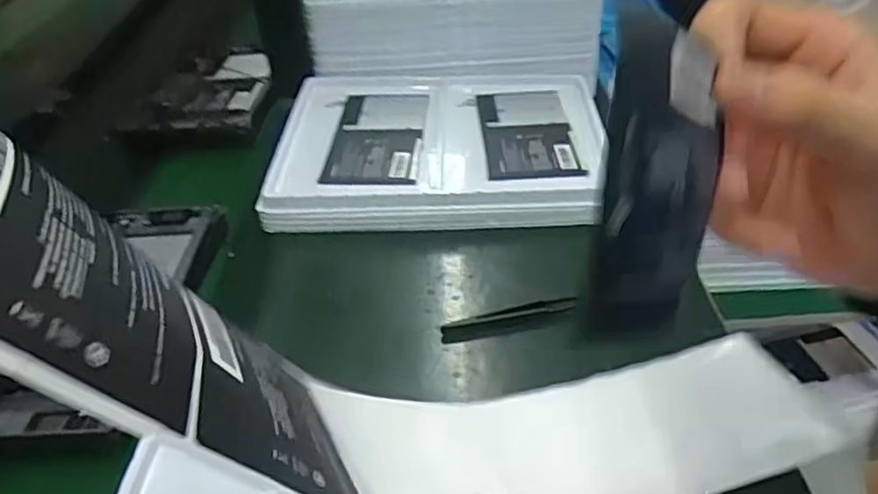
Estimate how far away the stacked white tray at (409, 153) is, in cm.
69.1
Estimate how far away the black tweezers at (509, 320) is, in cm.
51.6
